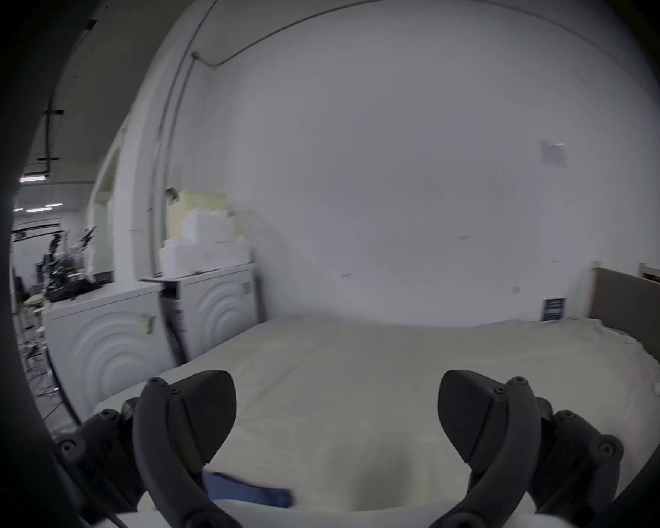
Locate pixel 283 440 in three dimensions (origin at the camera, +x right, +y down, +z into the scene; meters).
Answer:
(-0.115, 0.419, 0.383)

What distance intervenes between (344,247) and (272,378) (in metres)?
0.816

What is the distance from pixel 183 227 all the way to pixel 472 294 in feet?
5.333

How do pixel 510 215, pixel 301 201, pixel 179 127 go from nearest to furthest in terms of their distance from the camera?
pixel 510 215, pixel 301 201, pixel 179 127

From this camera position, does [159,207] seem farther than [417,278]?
Yes

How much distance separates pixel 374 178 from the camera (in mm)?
1127

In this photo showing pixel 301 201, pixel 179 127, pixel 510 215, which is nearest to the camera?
pixel 510 215

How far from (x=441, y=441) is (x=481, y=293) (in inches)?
34.68

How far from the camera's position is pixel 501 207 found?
2.861ft

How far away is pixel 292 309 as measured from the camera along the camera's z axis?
141.5 centimetres

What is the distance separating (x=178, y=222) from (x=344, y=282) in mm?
1102

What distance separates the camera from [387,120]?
41.47 inches

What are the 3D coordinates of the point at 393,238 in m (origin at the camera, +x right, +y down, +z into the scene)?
(0.343, -0.141, 1.126)

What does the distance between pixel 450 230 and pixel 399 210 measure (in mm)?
297

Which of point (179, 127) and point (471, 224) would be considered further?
point (179, 127)

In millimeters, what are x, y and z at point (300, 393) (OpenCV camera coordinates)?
(-95, 398, 575)

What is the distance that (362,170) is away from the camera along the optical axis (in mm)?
1148

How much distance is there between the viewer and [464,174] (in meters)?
0.932

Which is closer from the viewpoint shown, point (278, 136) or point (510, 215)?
point (510, 215)

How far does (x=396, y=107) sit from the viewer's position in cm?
101.6

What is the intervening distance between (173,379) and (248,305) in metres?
0.739

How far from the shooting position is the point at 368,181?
1.145 meters

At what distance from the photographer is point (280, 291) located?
4.731 feet
